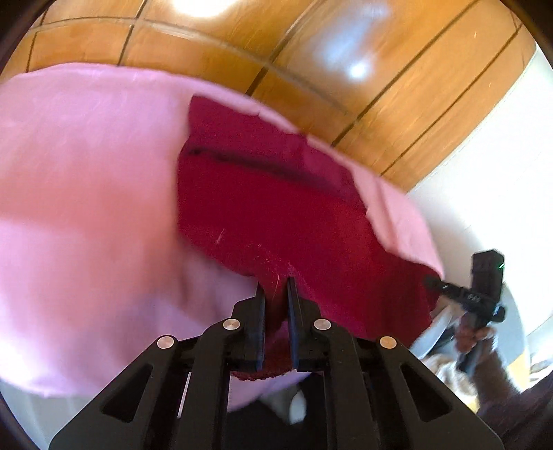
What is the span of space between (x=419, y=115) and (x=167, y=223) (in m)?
1.014

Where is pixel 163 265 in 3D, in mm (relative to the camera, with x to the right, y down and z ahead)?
(-99, 30, 167)

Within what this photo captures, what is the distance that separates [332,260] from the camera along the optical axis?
289 millimetres

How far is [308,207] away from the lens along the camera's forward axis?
325 millimetres

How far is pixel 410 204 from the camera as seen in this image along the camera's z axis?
36.65 inches

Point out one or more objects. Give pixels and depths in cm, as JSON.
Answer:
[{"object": "dark red panel", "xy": [277, 215], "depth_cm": 27.9}, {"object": "garment", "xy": [104, 180], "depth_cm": 16.8}]

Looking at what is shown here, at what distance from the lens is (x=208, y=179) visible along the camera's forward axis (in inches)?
10.01

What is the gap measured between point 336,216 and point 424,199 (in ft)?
3.760

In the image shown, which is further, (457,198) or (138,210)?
(457,198)

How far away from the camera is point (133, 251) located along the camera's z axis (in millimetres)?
156

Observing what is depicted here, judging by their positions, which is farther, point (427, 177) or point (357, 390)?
point (427, 177)

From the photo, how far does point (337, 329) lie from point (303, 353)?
17 millimetres

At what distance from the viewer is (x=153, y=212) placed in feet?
0.623

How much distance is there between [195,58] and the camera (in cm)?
38.5

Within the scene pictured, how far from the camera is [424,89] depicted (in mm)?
561

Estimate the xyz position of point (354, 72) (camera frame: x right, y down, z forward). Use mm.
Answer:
(247, -504, 506)

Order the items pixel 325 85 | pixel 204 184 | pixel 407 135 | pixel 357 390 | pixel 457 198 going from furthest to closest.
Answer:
pixel 457 198 > pixel 407 135 > pixel 325 85 > pixel 204 184 > pixel 357 390

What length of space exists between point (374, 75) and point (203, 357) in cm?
80.4
